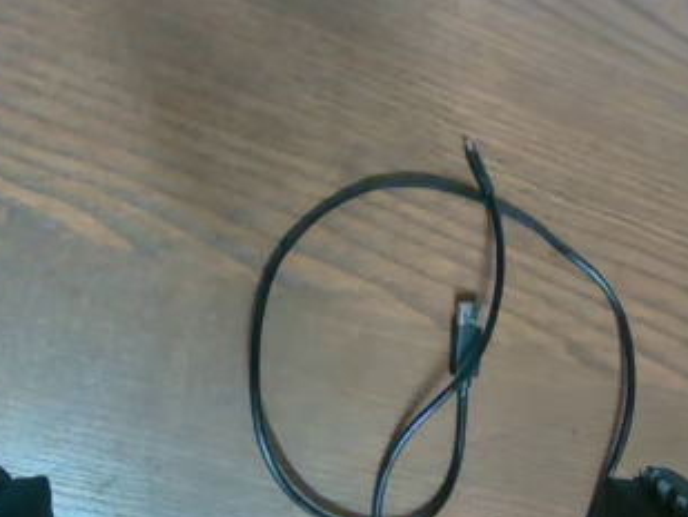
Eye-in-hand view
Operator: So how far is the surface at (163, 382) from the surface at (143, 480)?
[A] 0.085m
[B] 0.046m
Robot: [B] 0.046m
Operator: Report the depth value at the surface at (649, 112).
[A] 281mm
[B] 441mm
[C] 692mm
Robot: [B] 441mm
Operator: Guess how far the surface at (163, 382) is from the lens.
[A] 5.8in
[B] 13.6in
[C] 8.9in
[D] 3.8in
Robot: [B] 13.6in
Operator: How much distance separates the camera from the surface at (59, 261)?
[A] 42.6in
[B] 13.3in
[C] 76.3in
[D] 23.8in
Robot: [B] 13.3in
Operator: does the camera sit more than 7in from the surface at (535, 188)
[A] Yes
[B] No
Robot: [A] Yes
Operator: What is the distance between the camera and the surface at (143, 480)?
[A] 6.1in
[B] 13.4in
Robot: [B] 13.4in
